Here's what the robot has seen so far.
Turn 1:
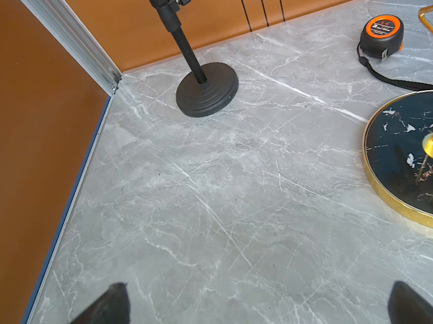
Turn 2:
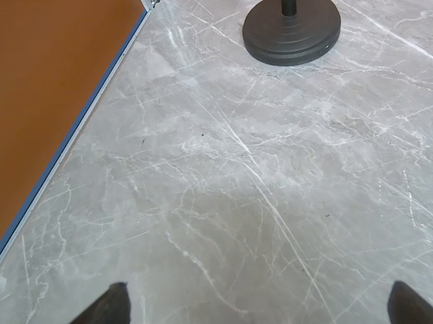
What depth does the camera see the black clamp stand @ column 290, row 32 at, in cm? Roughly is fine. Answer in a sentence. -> The black clamp stand @ column 290, row 32 appears at a camera distance of 27 cm.
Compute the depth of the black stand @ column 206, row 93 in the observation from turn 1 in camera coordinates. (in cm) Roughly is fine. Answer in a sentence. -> The depth of the black stand @ column 206, row 93 in the observation from turn 1 is 43 cm.
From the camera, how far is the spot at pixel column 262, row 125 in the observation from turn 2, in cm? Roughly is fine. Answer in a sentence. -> The z-distance from the camera to the spot at pixel column 262, row 125 in the observation from turn 2 is 24 cm.
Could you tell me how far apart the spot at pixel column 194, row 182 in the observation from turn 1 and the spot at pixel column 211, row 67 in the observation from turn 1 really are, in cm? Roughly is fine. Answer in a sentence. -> The spot at pixel column 194, row 182 in the observation from turn 1 and the spot at pixel column 211, row 67 in the observation from turn 1 are 20 cm apart.
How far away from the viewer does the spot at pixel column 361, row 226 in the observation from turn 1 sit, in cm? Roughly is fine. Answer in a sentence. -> The spot at pixel column 361, row 226 in the observation from turn 1 has a depth from the camera of 26 cm.
